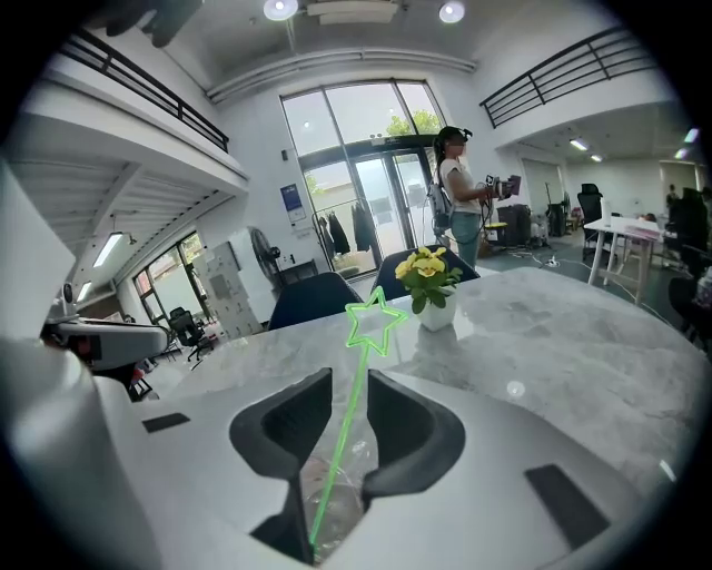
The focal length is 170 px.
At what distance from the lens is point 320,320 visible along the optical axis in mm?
488

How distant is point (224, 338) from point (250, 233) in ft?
7.700

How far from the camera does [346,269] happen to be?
11.338 feet

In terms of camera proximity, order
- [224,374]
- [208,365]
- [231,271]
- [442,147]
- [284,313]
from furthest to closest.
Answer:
[231,271], [442,147], [284,313], [208,365], [224,374]

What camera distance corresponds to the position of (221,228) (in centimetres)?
261.4

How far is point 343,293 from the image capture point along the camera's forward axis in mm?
681

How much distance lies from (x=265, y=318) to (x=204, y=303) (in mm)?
1960

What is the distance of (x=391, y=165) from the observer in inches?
113.83

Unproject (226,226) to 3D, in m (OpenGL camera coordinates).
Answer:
(-2.387, 1.172, -2.617)

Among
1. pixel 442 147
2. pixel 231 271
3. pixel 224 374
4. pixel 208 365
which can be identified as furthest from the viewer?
pixel 231 271

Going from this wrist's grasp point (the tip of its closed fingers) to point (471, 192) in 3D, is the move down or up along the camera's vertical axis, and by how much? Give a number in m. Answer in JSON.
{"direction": "up", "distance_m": 0.717}

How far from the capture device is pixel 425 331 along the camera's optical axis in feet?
1.027

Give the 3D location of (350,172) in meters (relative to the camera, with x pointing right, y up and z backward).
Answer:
(-0.045, 2.238, -2.842)

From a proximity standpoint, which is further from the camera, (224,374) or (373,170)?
(373,170)

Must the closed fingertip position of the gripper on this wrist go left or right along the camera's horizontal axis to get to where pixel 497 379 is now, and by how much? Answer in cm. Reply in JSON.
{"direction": "right", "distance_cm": 20.2}

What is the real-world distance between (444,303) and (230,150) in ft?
13.455

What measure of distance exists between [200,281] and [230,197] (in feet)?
5.354

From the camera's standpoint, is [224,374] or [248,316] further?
[248,316]

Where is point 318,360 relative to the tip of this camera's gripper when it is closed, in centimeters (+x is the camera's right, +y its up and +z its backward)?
(-6.4, -9.4, -22.1)

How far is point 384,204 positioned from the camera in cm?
312.1

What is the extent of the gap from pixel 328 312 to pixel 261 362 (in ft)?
1.109

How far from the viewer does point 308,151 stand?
2.643 m

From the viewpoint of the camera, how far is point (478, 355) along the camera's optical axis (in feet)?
0.710

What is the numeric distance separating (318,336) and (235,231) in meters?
3.321

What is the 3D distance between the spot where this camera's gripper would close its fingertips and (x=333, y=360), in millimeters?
230

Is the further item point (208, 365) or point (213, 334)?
point (213, 334)

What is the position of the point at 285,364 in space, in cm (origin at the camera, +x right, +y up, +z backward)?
(-15.1, -16.8, -34.0)
